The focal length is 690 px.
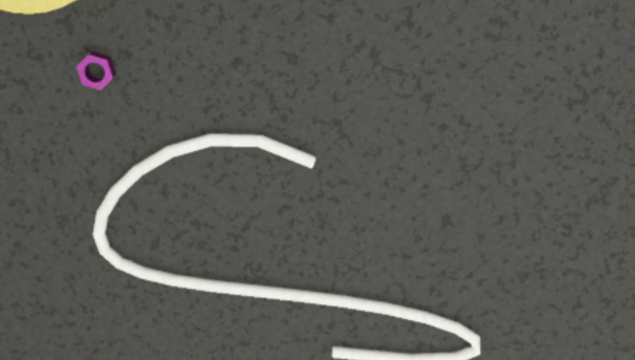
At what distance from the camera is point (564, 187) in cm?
30.3

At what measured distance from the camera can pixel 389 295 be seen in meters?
0.32

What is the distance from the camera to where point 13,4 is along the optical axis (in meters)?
0.25

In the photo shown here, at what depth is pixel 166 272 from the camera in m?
0.32

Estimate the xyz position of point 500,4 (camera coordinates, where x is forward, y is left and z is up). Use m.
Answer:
(0.272, -0.072, 0.069)

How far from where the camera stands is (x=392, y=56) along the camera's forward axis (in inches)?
10.99

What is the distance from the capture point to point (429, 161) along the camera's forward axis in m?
0.30

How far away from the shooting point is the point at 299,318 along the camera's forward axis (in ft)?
1.07

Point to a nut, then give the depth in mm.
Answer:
[88, 77], 275 mm

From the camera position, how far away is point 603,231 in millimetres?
312
